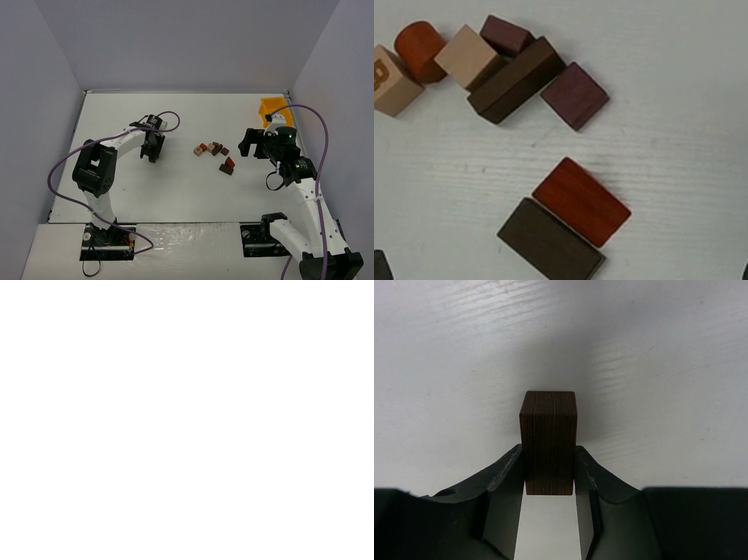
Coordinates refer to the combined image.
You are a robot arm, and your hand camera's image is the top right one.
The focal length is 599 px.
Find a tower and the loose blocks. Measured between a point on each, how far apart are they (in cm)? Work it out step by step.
Tower: at (565, 223), depth ≈ 34.2 cm
Loose blocks: at (480, 67), depth ≈ 35.6 cm
Difference across the image ≈ 10.5 cm
Depth difference = 35.6 - 34.2 = 1.4 cm
Total distance = sqrt(difference across the image^2 + depth difference^2) = sqrt(10.5^2 + 1.4^2) = 10.6 cm
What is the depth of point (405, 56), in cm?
37.5
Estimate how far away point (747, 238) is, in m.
0.335
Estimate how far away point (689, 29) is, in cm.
35.7
